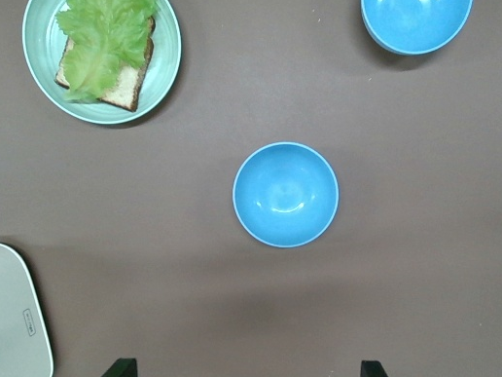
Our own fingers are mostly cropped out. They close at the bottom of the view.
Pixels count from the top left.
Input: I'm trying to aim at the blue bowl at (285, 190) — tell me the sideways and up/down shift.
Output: 2.5 centimetres to the right; 8.0 centimetres up
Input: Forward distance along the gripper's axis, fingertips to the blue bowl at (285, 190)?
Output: 36.8 centimetres
